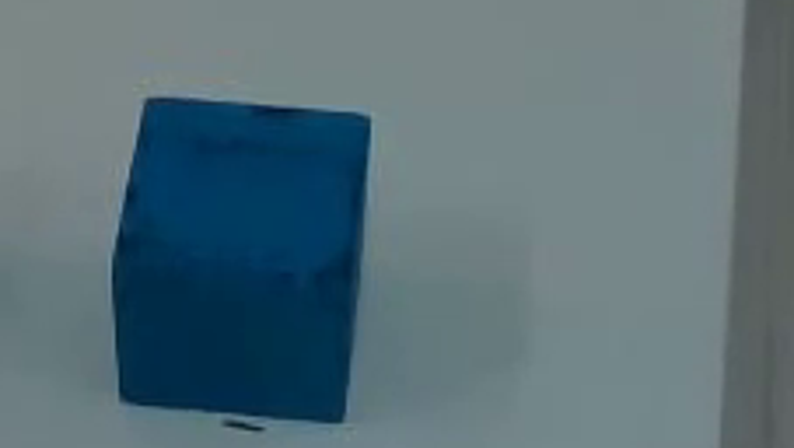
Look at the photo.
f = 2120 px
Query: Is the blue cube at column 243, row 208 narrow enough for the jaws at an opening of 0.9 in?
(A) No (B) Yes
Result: (A)
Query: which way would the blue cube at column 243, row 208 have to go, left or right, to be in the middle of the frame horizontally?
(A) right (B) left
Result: (A)
